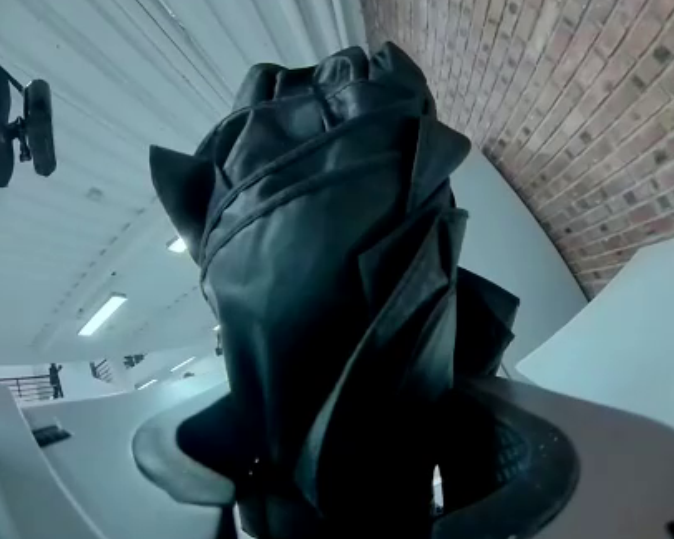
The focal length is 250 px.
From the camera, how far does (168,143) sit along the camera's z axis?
1.61 meters

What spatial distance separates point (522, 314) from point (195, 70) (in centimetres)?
230.6

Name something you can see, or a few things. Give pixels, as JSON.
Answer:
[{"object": "umbrella", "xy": [324, 317]}]

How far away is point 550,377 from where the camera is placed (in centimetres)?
44.3

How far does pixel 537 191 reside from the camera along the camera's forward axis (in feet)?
2.85

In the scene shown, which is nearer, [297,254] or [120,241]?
[297,254]

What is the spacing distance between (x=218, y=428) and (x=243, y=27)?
2.00 meters

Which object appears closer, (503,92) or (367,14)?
(503,92)

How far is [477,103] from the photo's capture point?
2.848 ft

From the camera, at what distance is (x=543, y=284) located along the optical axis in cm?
86.0

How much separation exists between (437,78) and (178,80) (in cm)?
163.3

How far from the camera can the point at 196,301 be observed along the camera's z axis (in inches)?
158.83

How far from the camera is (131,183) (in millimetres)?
1707

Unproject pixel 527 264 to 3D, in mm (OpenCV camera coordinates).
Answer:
(788, -5, 885)

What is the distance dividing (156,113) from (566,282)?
102.67 inches

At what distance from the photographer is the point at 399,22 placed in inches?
34.71

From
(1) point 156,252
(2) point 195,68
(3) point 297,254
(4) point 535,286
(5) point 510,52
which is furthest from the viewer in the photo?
(1) point 156,252

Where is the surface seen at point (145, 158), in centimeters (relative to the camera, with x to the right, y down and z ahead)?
(-155.2, -85.4, 159.6)
